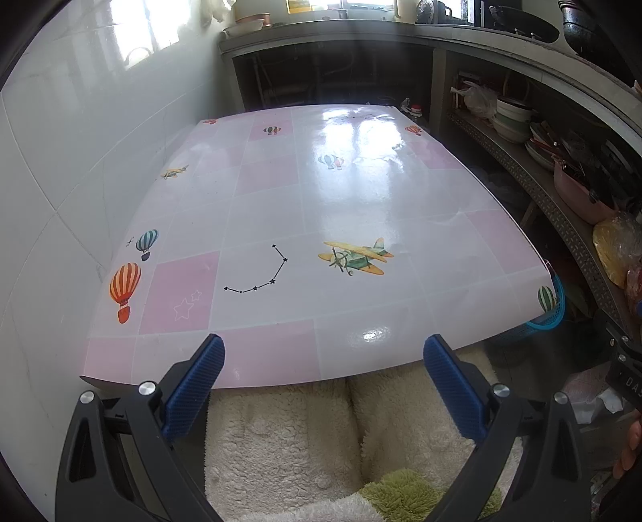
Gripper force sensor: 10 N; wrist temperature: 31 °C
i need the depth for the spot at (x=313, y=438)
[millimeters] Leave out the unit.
172

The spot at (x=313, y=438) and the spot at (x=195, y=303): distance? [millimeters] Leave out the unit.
167

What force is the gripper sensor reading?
The gripper force sensor reads 10 N.

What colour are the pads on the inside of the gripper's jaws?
Dark blue

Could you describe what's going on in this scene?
A gripper with two black jaws is held in front of a shiny, pale patterned surface decorated with balloons and a plane. Behind it is a curved counter with a shelf of bowls and other kitchenware underneath, and a glossy white wall stands on the left. Fluffy cream fabric lies below the surface's near edge.

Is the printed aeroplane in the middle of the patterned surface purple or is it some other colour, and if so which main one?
Yellow

